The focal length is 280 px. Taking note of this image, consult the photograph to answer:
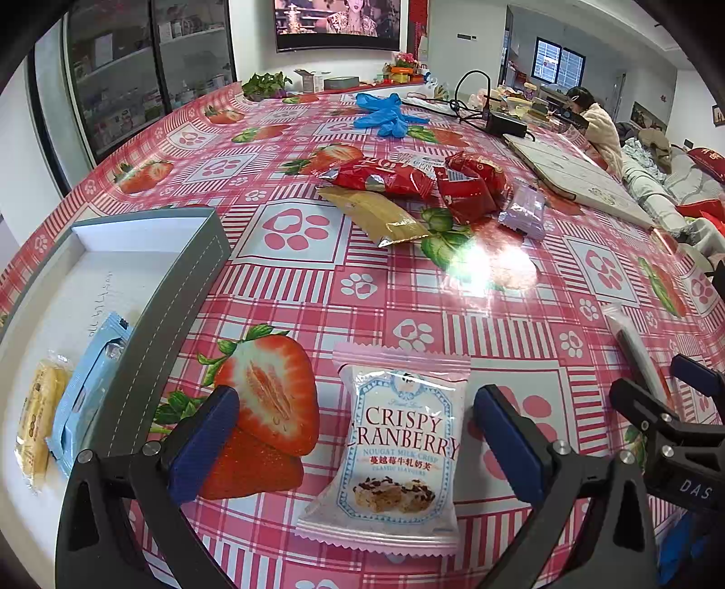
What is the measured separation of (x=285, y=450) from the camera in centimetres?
9.8

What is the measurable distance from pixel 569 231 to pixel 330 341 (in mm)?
234

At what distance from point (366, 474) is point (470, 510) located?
51 mm

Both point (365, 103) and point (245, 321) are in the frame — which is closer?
point (245, 321)

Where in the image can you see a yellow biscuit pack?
[38,422]

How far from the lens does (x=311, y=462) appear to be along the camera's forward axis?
0.096 m

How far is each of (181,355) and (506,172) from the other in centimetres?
34.2

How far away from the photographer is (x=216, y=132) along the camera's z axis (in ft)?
1.181

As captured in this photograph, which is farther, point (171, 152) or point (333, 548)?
point (171, 152)

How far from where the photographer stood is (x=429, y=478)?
0.076m

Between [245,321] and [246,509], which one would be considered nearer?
[246,509]

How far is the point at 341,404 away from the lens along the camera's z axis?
0.364 feet

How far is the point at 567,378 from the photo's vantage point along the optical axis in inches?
4.46

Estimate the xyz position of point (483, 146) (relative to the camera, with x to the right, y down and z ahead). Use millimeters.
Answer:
(174, -224, 305)

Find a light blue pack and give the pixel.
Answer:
[87,389]

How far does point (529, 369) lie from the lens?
4.66 inches

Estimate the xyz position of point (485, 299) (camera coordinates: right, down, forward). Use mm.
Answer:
(72, -5, 144)

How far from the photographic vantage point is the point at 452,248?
16.9 centimetres

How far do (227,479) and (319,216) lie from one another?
0.170m
